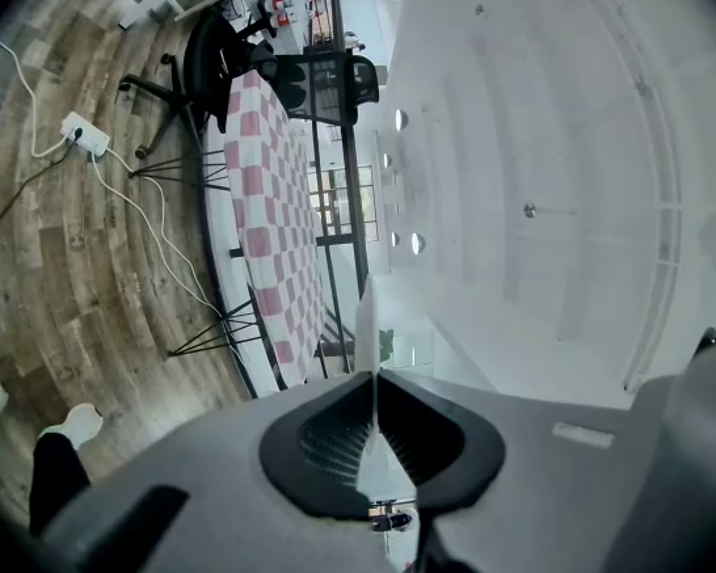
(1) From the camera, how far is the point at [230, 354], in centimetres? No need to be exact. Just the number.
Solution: 136
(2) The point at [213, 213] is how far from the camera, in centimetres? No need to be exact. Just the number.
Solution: 116
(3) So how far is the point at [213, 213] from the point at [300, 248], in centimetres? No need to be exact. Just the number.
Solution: 85
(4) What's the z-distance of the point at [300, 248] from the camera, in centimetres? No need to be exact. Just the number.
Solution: 91
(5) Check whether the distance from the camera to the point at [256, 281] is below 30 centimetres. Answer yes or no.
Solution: No.
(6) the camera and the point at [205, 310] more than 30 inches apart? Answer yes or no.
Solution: Yes.
